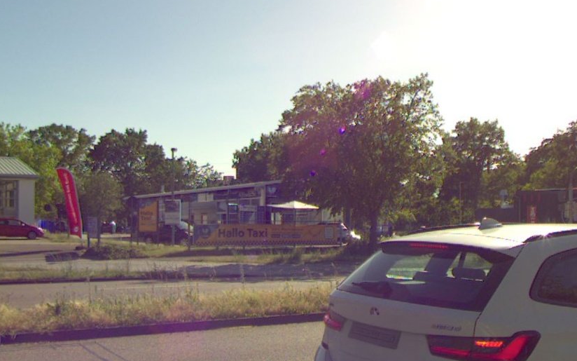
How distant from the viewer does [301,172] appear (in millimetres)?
30287

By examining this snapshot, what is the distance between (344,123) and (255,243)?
8002 millimetres

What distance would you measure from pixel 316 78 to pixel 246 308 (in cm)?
2268

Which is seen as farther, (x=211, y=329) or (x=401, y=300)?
(x=211, y=329)

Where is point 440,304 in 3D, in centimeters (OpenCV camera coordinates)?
(76, 60, 347)

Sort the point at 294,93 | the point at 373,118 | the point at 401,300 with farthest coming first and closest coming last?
the point at 373,118
the point at 294,93
the point at 401,300

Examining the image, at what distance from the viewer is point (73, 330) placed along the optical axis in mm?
8319

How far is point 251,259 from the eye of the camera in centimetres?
2816

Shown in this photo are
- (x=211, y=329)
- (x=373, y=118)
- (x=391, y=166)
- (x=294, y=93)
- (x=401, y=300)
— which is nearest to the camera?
(x=401, y=300)

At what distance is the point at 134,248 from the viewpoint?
102 feet

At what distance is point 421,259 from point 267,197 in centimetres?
4221

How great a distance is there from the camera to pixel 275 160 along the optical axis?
105 feet

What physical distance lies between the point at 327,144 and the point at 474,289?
27491 millimetres

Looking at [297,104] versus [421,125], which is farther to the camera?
[297,104]

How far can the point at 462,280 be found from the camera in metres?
3.66

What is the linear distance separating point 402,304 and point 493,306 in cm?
47

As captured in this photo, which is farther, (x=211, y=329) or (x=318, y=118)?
(x=318, y=118)

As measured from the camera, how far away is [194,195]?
182 ft

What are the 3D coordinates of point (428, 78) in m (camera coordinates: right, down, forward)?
(6.61, -4.63, 33.04)

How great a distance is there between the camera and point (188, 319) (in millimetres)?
9100

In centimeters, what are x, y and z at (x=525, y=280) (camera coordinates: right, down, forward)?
(122, 50, 355)

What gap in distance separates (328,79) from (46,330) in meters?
27.4

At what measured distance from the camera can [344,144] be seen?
31.6 metres
